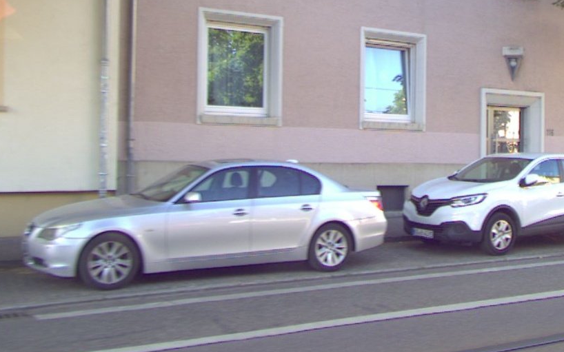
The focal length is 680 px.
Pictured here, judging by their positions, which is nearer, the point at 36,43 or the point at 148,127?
the point at 36,43

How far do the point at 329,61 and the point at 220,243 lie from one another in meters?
5.85

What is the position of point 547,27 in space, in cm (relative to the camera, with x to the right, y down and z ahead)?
(650, -348, 1596)

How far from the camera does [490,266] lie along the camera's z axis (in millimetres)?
8787

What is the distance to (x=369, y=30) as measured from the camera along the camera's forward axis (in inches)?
546

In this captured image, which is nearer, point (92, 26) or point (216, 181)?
point (216, 181)

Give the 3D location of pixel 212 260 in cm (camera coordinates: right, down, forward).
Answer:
(-91, 109, 932)

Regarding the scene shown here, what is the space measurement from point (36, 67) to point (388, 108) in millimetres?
6947

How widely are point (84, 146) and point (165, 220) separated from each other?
145 inches

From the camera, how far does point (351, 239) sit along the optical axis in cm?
948

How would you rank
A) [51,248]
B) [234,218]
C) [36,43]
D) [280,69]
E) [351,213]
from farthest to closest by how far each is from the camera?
[280,69] → [36,43] → [351,213] → [234,218] → [51,248]

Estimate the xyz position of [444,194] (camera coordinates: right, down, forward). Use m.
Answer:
(2.59, 0.29, 10.61)

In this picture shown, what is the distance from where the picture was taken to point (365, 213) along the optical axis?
31.1 feet

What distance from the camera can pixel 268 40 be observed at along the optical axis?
12918mm

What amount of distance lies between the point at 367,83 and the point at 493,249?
517 centimetres

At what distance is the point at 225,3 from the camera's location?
12.4 meters

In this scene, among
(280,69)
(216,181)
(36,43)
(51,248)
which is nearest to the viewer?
(51,248)

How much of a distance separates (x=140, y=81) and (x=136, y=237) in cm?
434

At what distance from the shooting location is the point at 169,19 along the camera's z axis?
39.4 ft

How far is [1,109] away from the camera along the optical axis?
10837 millimetres

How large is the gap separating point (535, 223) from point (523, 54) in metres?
5.96

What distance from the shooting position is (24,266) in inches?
350

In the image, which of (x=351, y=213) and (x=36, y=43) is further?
(x=36, y=43)
